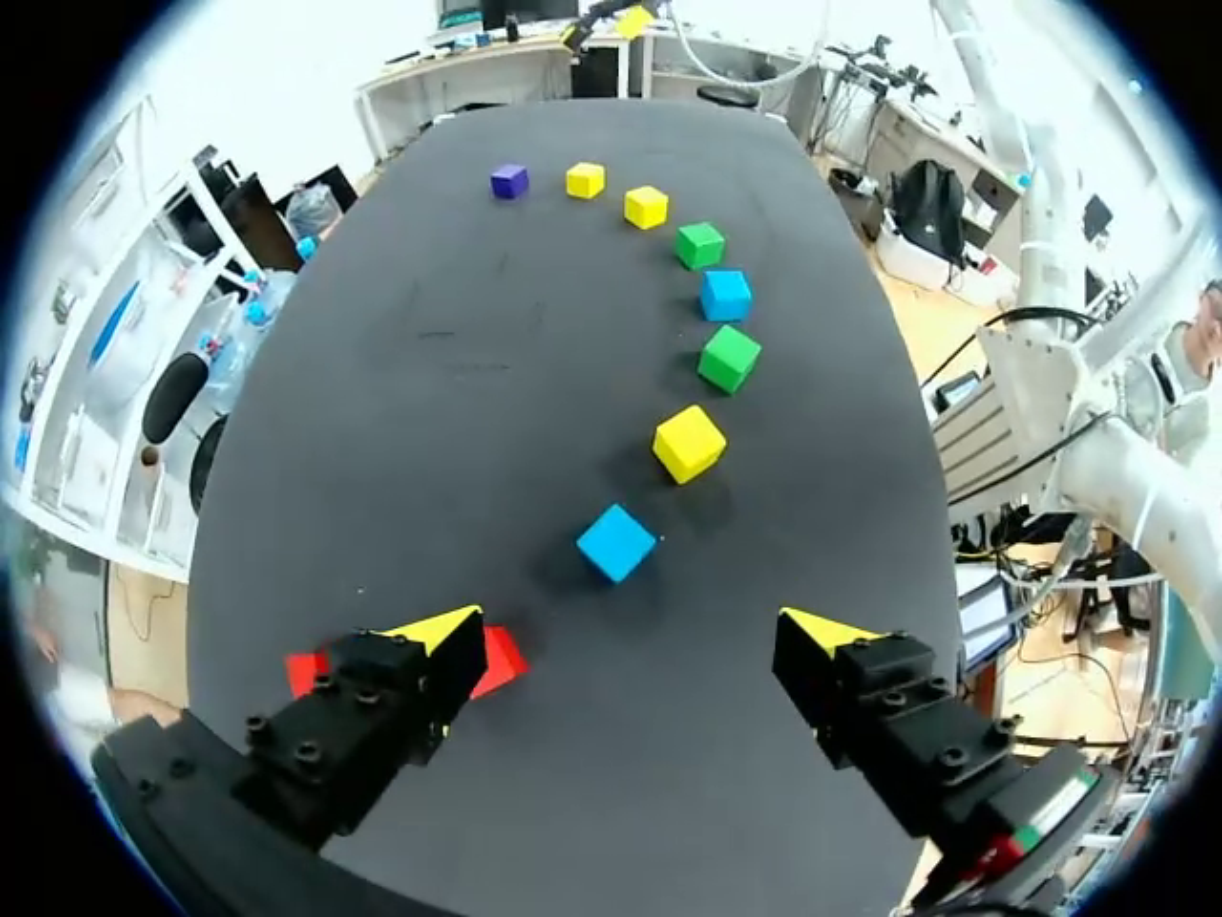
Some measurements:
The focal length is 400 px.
To grasp the green cube at <728, 358>, the gripper must open about 3.5 centimeters.
The depth of the green cube at <728, 358> is 25.0 centimeters.
The distance between the lens and the red cube at <499, 660> is 18.1 centimeters.
The vector from the purple cube at <506, 182> to the yellow cube at <688, 446> has a length of 36.4 centimeters.
The estimated depth of the yellow cube at <688, 446> from the camera is 22.6 centimeters.
